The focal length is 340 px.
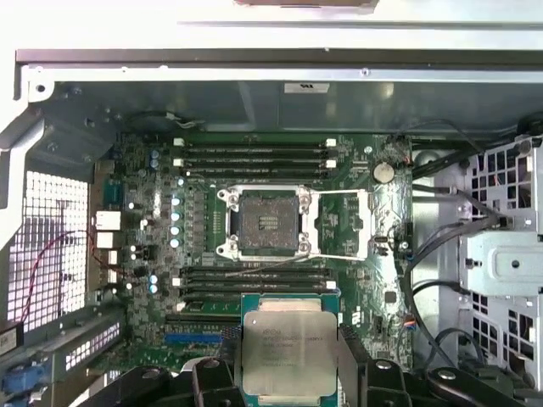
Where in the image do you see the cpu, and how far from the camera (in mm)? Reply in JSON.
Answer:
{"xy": [288, 351], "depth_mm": 152}

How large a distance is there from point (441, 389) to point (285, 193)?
0.248 m

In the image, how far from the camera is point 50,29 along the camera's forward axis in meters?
0.193

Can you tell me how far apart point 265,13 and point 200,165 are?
0.575 ft

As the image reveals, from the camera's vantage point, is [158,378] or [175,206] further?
[175,206]

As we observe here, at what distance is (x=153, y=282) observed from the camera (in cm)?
33.0

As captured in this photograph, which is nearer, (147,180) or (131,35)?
(131,35)

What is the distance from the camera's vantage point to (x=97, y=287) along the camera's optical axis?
314 millimetres

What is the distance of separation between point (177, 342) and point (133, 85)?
239 mm

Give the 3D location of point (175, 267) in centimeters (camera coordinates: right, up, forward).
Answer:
(-9.4, -6.0, 33.6)

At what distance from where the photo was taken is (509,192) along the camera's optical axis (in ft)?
0.932

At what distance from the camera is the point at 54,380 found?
22.8 cm

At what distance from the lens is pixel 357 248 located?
33.4 cm

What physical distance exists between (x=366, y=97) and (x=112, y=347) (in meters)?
0.305

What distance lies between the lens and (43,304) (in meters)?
0.245

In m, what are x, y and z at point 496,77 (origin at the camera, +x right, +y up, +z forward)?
(0.129, 0.073, 0.189)

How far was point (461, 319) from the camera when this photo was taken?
34.3cm
